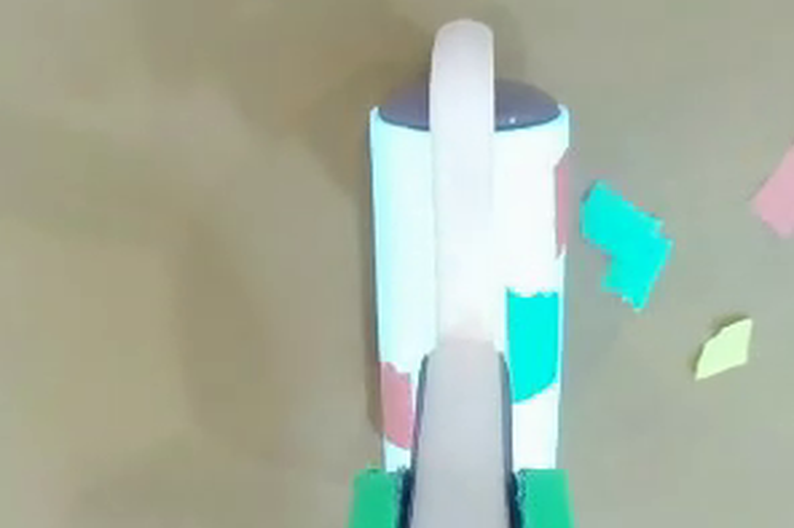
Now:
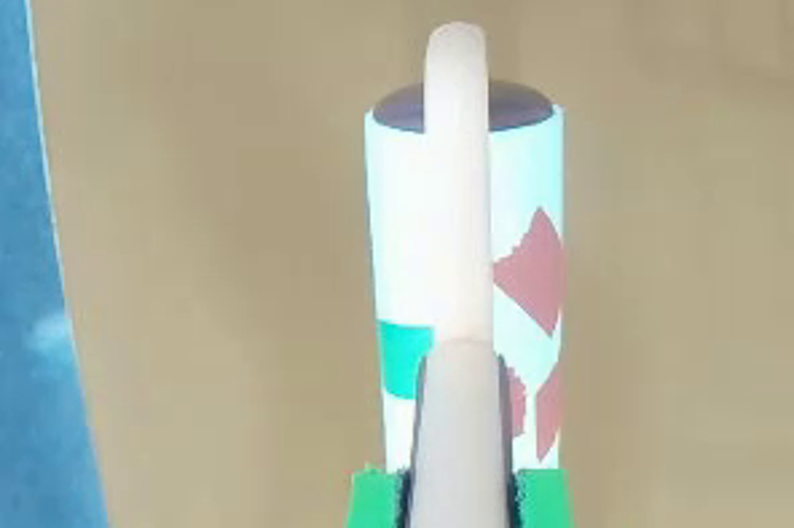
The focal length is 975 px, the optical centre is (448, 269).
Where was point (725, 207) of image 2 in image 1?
out of view
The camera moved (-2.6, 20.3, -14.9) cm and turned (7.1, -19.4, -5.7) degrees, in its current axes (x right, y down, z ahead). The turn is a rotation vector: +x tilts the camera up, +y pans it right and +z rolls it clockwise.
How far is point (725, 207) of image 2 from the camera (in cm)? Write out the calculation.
Match in image 1: out of view, so can't triangulate
Depth ≈ 42.4 cm
